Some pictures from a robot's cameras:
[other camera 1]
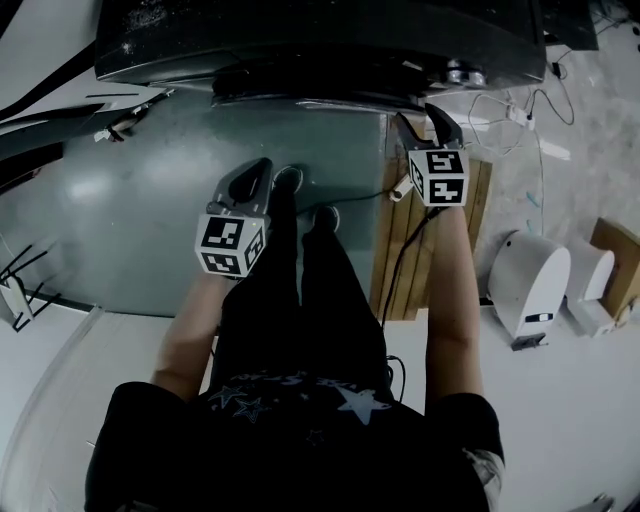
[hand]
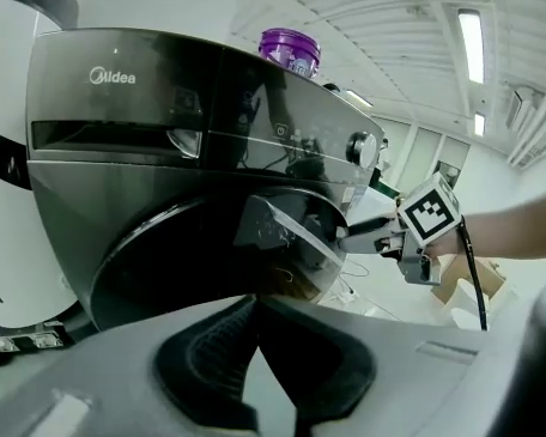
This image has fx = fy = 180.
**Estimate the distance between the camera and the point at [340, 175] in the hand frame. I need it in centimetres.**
31.4

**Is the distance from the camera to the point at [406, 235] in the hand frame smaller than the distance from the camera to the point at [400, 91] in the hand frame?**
Yes.

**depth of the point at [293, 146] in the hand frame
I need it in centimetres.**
22.8

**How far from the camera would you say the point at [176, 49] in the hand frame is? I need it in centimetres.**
11.2

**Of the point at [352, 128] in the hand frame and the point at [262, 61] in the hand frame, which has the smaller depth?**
point at [262, 61] in the hand frame

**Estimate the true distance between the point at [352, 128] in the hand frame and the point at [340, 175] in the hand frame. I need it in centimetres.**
8.4

